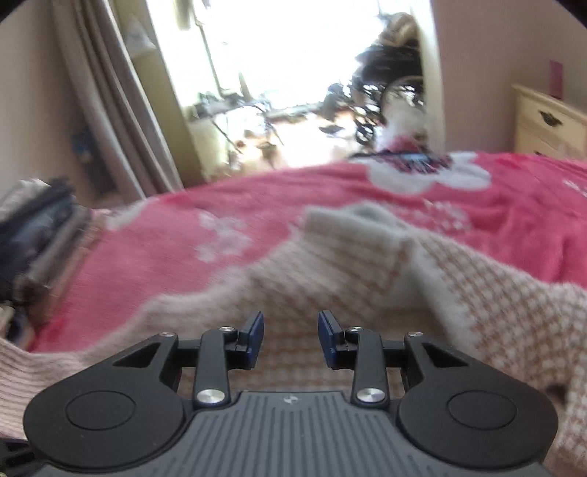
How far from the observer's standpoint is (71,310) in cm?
24.7

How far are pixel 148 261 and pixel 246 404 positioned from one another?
0.278m

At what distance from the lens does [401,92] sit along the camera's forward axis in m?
1.303

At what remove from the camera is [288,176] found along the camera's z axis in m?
0.357

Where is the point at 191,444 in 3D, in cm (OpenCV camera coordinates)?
(-1.9, 3.6, 4.0)

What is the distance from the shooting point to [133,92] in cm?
106.7

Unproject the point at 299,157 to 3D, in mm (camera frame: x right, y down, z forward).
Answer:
(53, -623, 1739)

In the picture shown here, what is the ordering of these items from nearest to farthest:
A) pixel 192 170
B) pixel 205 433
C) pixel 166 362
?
pixel 205 433 < pixel 166 362 < pixel 192 170

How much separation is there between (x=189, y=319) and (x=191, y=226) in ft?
0.544

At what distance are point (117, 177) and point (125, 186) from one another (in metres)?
0.069

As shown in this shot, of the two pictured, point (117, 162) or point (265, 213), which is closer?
point (265, 213)

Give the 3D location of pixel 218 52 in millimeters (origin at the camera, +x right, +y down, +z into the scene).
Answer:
(-618, -1688, 1794)

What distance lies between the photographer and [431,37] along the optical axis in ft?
2.613

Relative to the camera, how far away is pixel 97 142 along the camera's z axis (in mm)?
1019

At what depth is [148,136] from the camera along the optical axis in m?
1.234

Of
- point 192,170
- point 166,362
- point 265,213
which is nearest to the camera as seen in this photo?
point 166,362

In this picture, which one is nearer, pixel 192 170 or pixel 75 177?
pixel 75 177

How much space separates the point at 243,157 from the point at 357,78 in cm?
101.9

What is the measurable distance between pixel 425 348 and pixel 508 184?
30.9 cm

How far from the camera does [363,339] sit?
0.282 feet

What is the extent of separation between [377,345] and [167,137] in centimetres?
176.2

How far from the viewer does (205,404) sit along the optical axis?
2.08 inches

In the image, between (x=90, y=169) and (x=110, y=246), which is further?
(x=90, y=169)
